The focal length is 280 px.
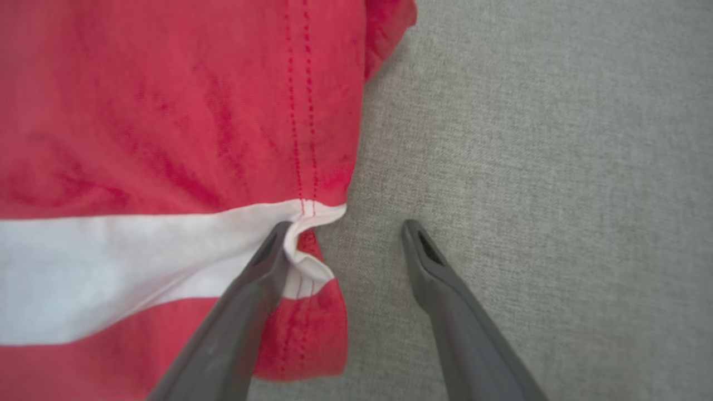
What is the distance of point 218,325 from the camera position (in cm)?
6.3

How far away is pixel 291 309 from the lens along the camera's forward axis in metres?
0.087

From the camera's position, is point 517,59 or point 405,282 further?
point 517,59

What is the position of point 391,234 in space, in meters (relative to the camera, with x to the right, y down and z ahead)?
(0.013, 0.012, 0.093)

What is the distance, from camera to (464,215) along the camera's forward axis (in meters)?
0.095

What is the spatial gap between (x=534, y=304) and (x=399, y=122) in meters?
0.078

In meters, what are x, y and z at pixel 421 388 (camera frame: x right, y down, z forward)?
(0.021, 0.058, 0.083)

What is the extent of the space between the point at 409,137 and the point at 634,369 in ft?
0.353

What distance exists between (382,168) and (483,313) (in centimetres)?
5.5

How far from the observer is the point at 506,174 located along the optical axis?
9.9cm

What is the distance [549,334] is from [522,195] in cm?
4.6

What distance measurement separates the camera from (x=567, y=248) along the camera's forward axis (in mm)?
92

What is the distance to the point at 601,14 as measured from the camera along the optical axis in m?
0.126

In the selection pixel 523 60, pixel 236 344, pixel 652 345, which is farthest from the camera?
pixel 523 60

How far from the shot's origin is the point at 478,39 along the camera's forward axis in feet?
0.383

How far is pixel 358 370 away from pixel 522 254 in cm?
6.6

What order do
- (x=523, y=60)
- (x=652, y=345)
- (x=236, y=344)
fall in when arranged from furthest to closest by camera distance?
(x=523, y=60) > (x=652, y=345) > (x=236, y=344)

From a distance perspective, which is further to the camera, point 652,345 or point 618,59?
point 618,59

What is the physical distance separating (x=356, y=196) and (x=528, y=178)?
63 millimetres

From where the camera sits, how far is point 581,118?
0.348 feet

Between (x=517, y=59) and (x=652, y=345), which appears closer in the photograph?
(x=652, y=345)

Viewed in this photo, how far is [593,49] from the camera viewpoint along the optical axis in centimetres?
11.8

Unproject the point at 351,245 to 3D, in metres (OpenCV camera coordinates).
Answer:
(-0.001, 0.016, 0.093)
